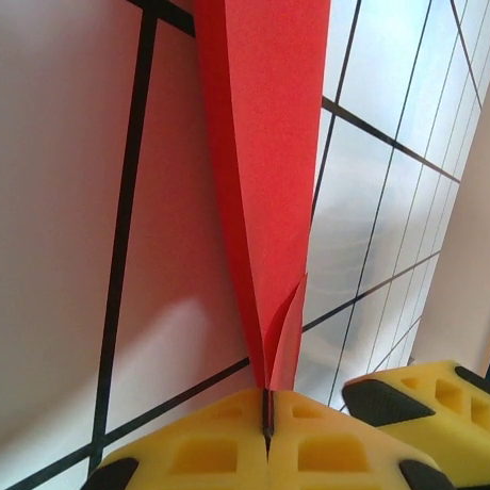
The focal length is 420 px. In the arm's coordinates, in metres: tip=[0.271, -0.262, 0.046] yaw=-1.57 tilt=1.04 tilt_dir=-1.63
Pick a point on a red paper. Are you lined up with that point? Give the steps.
Red paper: at (260, 47)
Where the gripper would land if it went straight down: (147, 353)
Gap right in the image ≈ 0.039 m
Gap up in the image ≈ 0.071 m
Image right, in the arm's axes = (cos(yaw), sin(yaw)) = (cos(-1.57), sin(-1.57)) = (0.001, -1.000)
Image up, in the arm's axes = (-sin(yaw), cos(yaw)) = (1.000, 0.001)
Move = gap right × image right + gap up × image up = 0.039 × (0.001, -1.000) + 0.071 × (1.000, 0.001) = (0.071, -0.039) m
New position = tip + move = (0.271, -0.262) + (0.071, -0.039) = (0.342, -0.301) m
Length of the move = √(0.071² + (-0.039)²) = 0.081 m
Lined up (within 0.02 m)? 0.081 ≥ 0.02, so no
